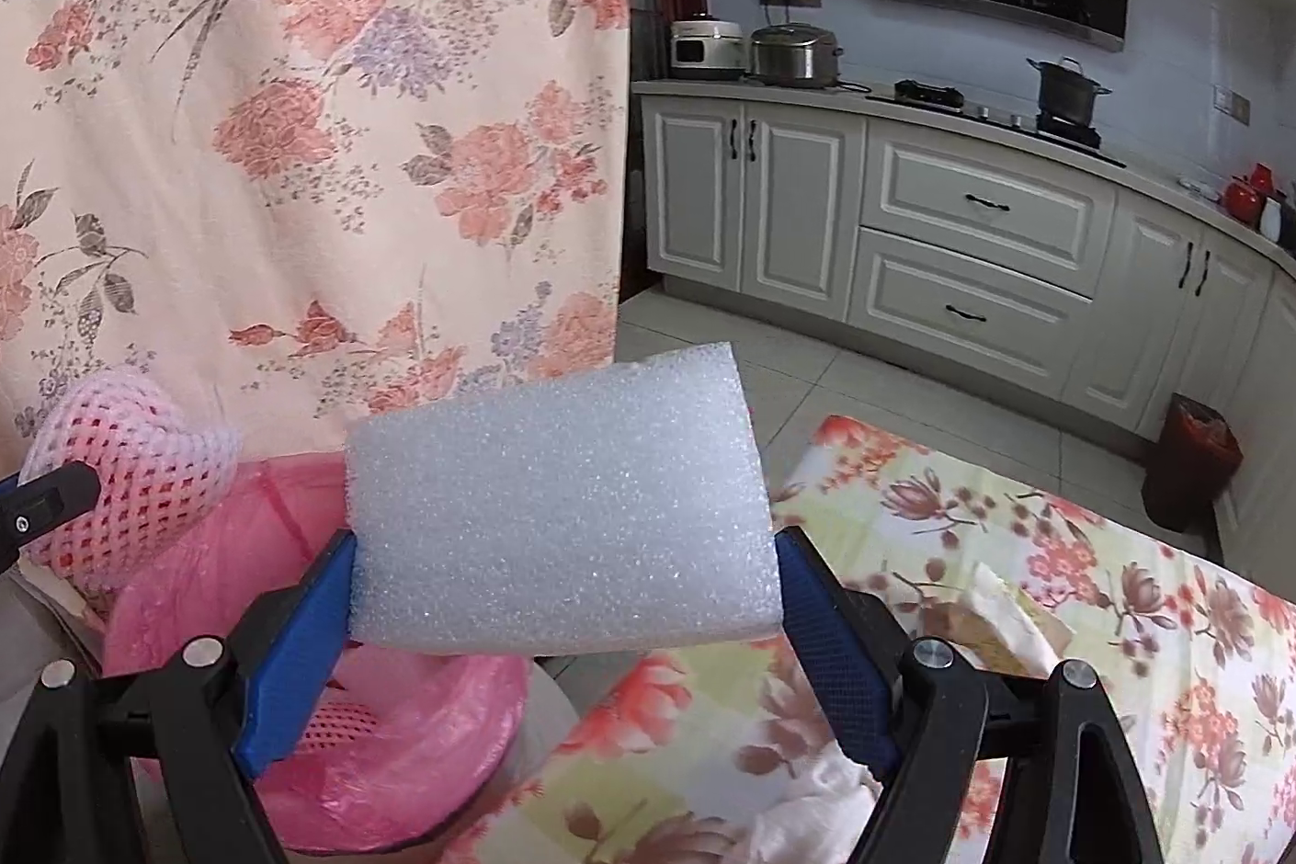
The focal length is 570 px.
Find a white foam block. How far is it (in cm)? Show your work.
Position in the image: (596, 510)
Opposite edges: (538, 383), (570, 653)
Apparent size = √((570 - 538)² + (653 - 383)²) = 272 px
Physical size ≈ 5.3 cm
Depth = focal length × physical size / apparent size = 570 × 5.3 / 272 = 11.1 cm
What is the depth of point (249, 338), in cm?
37.1
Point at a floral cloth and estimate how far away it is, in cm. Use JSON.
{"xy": [596, 858], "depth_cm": 19.8}
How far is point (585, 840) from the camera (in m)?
0.206
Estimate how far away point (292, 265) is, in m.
0.370
